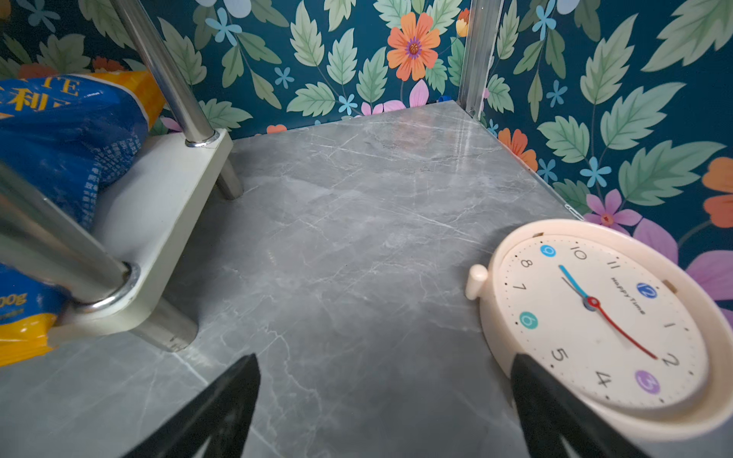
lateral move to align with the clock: 127 millimetres to the right
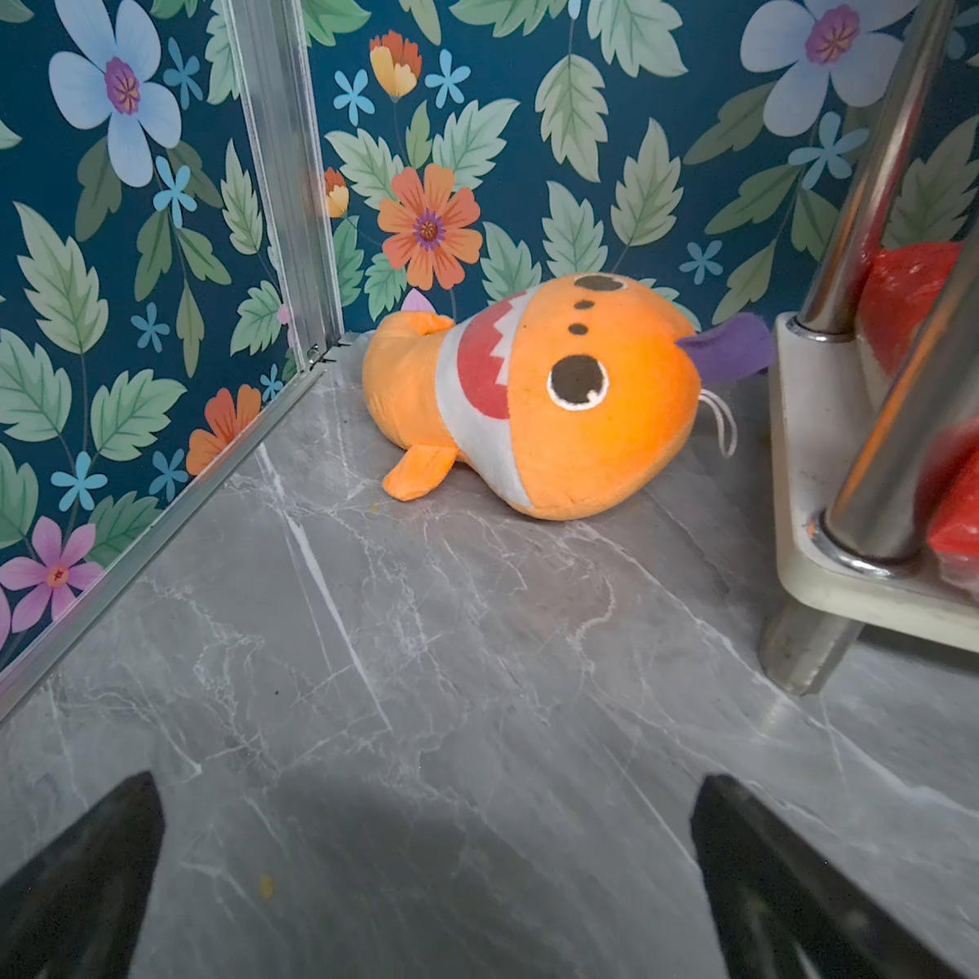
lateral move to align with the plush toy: 51 millimetres to the right
